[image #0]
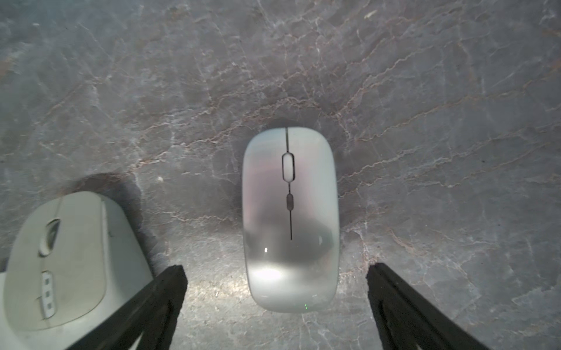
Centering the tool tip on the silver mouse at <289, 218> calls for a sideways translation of 0.007 m right.
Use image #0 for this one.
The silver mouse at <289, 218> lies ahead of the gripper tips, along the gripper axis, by 0.027 m.
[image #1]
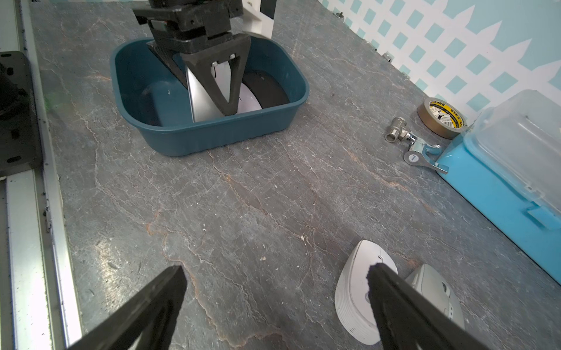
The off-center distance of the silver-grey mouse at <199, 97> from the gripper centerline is 0.087 m left.
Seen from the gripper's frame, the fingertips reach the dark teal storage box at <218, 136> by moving 0.078 m left, 0.009 m up and 0.184 m forward.
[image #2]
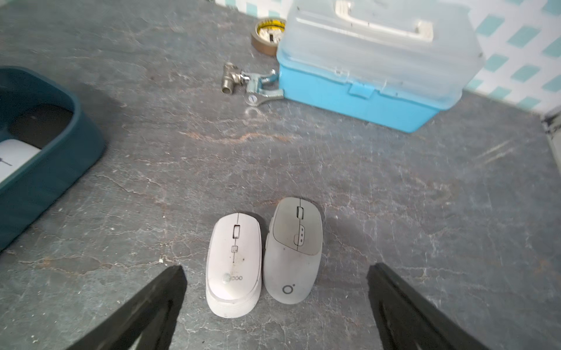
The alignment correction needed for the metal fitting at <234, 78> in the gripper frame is 0.078 m left and 0.067 m up.
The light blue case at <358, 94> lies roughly 0.293 m from the fingertips.
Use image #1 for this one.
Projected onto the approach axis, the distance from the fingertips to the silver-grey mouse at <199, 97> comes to 0.162 m.
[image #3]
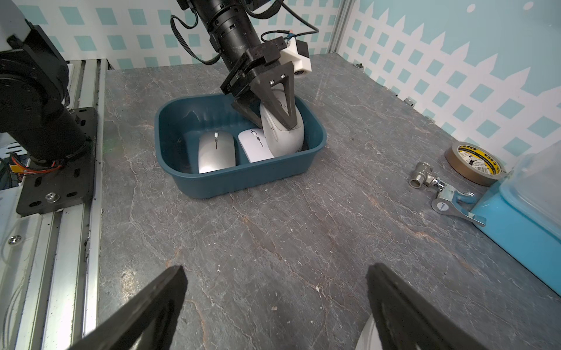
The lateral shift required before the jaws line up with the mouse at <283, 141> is 0.009 m right.
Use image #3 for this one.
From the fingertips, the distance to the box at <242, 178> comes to 0.190 m.
